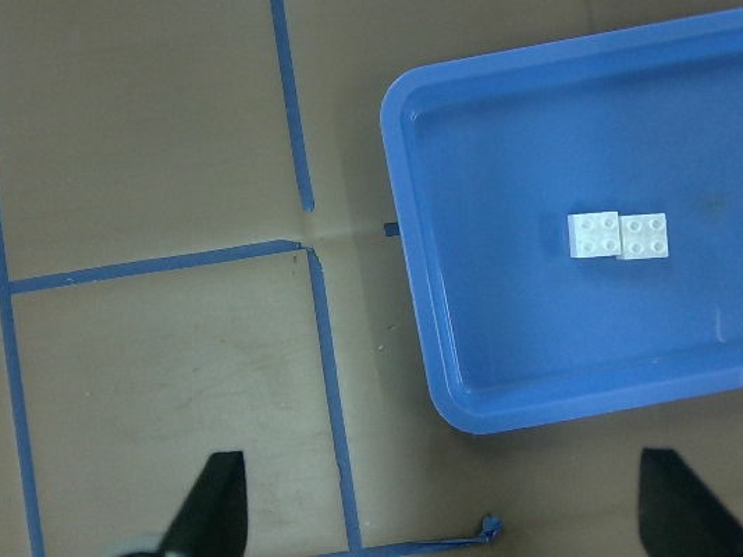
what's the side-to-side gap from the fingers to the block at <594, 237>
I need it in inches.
right: 5.2
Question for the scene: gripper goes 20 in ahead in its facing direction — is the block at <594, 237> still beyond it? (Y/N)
N
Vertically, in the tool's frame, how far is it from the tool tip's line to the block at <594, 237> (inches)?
up: 0.6
